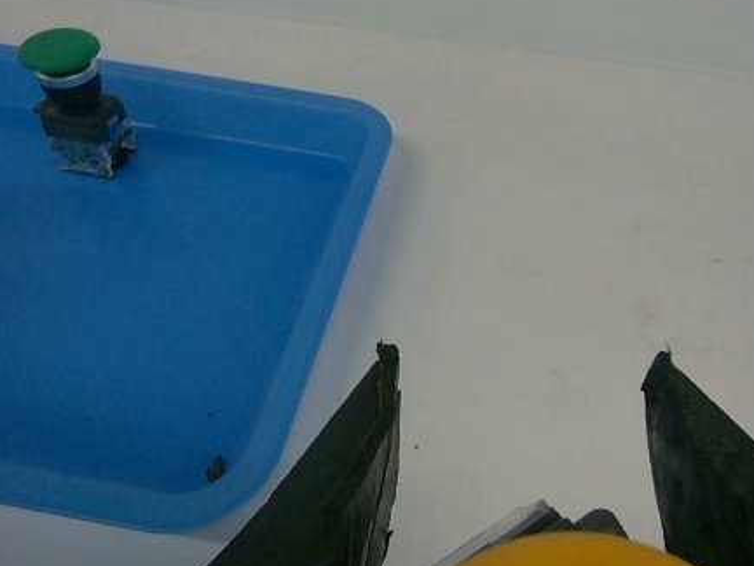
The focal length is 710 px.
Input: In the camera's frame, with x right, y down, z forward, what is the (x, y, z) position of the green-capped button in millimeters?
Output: -200, -90, 350
